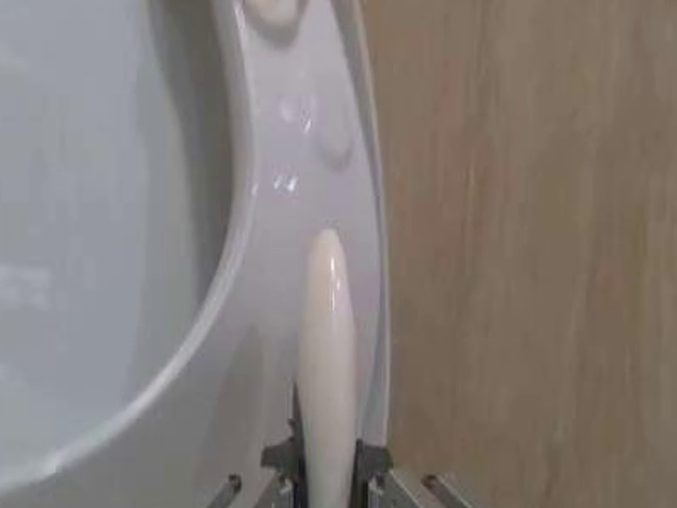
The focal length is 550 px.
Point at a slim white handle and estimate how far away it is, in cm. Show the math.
Pixel: (328, 350)
Edge pixels: (296, 378), (357, 378)
Size in pixels = 357 - 296 = 61 px
True size ≈ 1.9 cm
Depth = focal length * true size / size in pixels = 550 * 1.9 / 61 = 17.1 cm
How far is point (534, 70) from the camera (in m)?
0.503
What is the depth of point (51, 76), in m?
0.256
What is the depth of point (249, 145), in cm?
25.1
